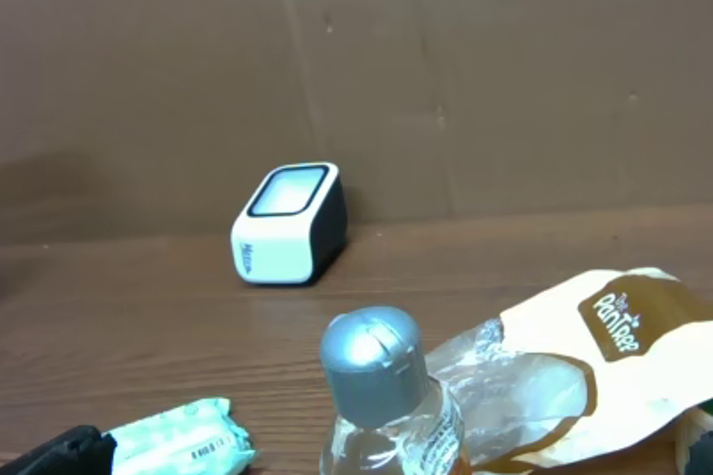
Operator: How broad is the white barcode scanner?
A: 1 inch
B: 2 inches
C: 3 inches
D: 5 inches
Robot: D
